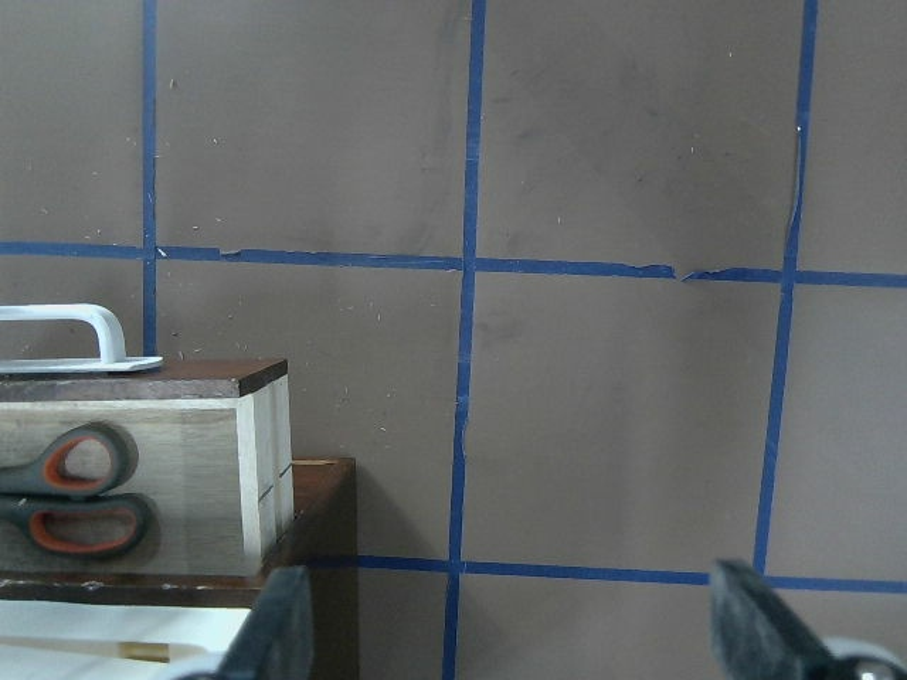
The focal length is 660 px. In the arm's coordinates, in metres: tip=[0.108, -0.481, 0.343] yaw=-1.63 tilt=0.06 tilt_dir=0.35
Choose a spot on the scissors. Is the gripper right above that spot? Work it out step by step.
Scissors: at (58, 506)
Spot straight below the gripper: (487, 396)
Offset right in the picture: about -0.226 m
Offset up in the picture: about -0.031 m
Picture right, in the arm's axes = (cos(yaw), sin(yaw)) = (cos(-1.63), sin(-1.63)) = (-0.059, -0.998)
Picture up, in the arm's axes = (-sin(yaw), cos(yaw)) = (0.998, -0.059)
Move = offset right * picture right + offset up * picture up = -0.226 * (-0.059, -0.998) + (-0.031) * (0.998, -0.059) = (-0.018, 0.227) m
New position = tip + move = (0.108, -0.481) + (-0.018, 0.227) = (0.090, -0.254) m
Length of the move = sqrt((-0.018)^2 + 0.227^2) = 0.228 m
Lined up (within 0.02 m)? 0.228 >= 0.02, so no
